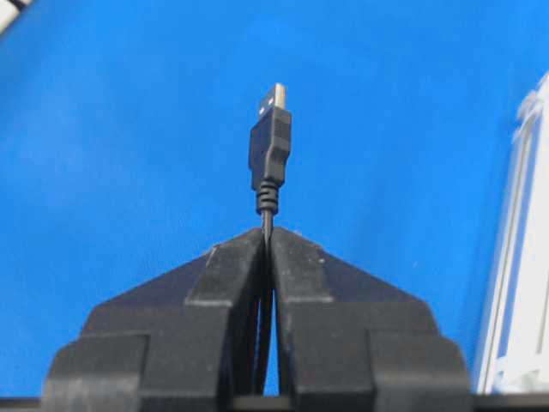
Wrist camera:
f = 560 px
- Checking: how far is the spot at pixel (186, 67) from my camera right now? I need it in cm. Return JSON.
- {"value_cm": 29}
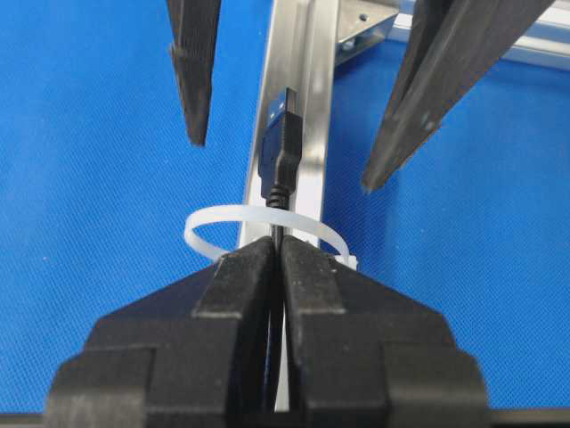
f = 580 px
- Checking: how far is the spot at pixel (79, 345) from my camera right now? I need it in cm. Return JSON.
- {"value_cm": 21}
